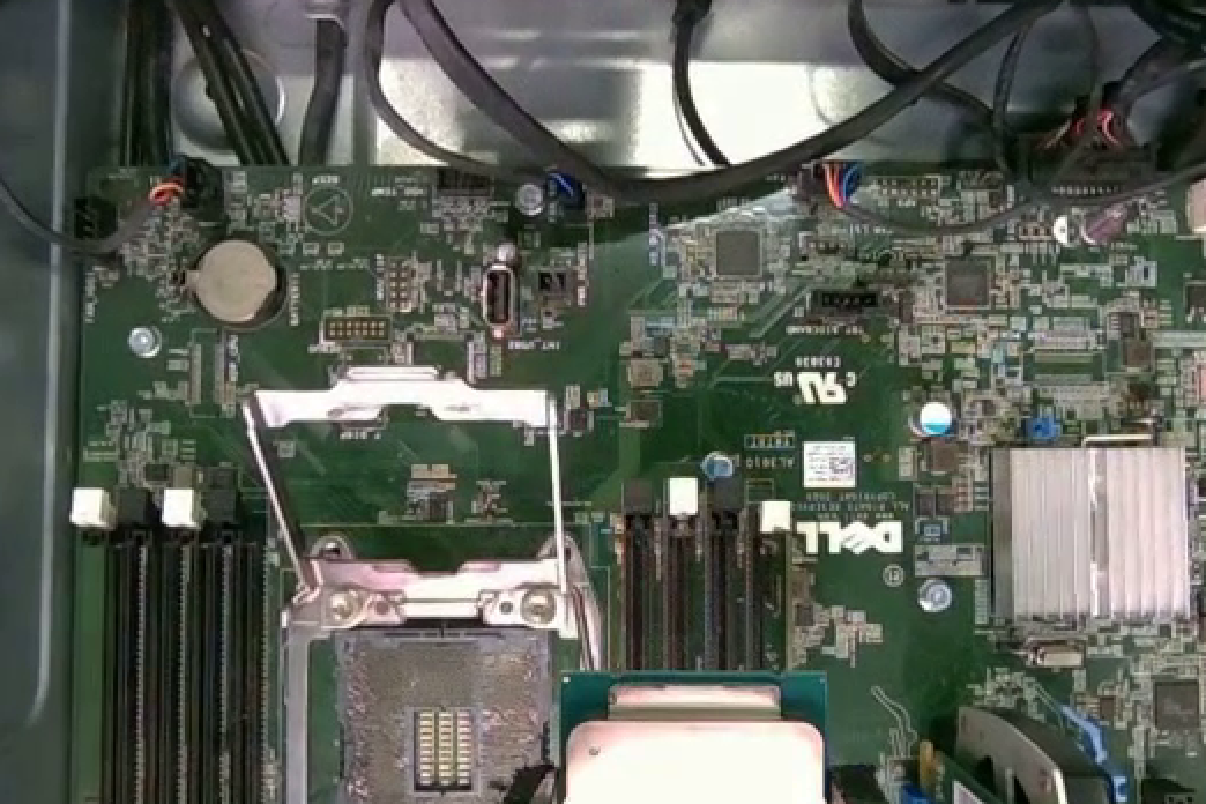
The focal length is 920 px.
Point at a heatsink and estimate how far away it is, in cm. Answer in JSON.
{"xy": [1089, 518], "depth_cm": 21.9}
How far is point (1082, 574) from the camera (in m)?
0.218
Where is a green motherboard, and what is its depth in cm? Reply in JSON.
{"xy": [791, 350], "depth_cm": 23.0}
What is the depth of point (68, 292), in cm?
22.1
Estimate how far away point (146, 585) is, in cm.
21.9
